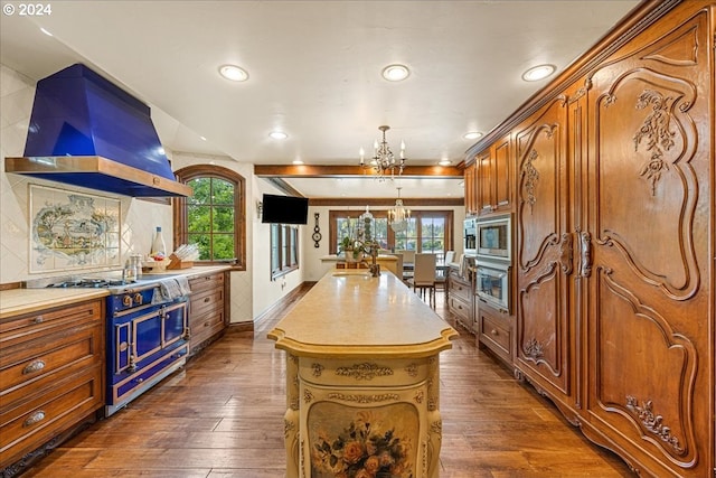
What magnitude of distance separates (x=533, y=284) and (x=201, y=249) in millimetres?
4110

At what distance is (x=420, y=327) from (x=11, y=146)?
3.02m

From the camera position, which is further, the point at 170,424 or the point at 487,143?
the point at 487,143

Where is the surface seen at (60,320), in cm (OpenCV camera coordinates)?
(-183, 50, 186)

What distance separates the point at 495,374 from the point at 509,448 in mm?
1109

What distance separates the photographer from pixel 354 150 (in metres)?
3.75

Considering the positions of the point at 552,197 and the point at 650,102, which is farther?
the point at 552,197

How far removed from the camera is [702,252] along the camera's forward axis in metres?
1.26

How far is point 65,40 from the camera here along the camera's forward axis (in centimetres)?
168

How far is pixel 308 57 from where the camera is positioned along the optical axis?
1832 millimetres

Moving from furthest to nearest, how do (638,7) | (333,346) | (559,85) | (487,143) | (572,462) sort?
1. (487,143)
2. (559,85)
3. (572,462)
4. (638,7)
5. (333,346)

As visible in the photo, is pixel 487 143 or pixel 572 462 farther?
pixel 487 143

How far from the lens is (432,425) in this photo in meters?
1.12

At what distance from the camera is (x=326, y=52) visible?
1.77 m

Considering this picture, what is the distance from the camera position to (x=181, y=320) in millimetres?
3098

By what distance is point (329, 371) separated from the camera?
1.09 meters

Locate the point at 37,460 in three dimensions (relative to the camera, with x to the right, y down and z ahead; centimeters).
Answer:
(-191, 132, 180)

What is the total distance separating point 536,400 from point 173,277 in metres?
3.43

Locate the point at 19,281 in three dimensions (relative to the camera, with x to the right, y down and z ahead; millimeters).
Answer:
(-2424, 305, 2160)

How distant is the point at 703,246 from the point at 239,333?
14.8ft

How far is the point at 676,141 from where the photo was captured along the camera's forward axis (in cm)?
136

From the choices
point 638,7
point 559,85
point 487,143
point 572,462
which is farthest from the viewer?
point 487,143

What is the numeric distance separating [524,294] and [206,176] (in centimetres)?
421
